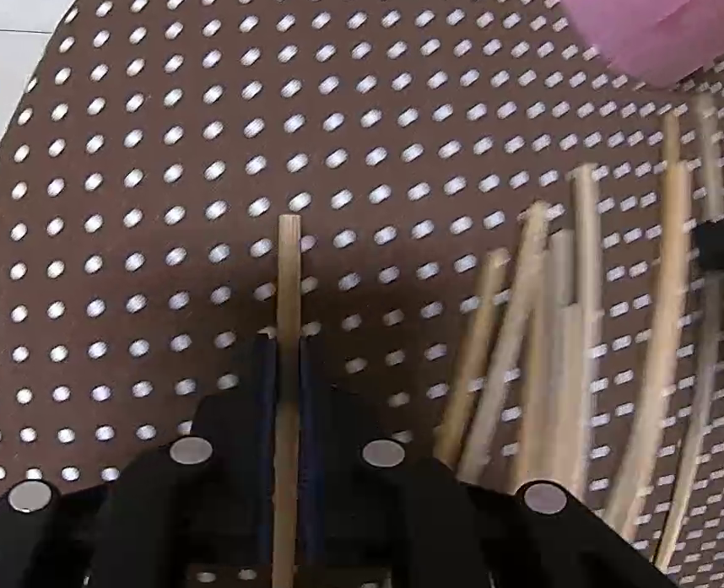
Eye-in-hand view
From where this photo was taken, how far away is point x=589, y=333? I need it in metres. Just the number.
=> 0.155
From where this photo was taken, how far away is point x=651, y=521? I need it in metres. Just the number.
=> 0.160
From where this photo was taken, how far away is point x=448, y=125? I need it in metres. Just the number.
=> 0.150
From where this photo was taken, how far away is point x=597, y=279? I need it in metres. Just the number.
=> 0.159
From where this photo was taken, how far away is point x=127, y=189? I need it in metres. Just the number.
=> 0.127
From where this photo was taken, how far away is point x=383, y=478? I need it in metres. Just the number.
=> 0.076
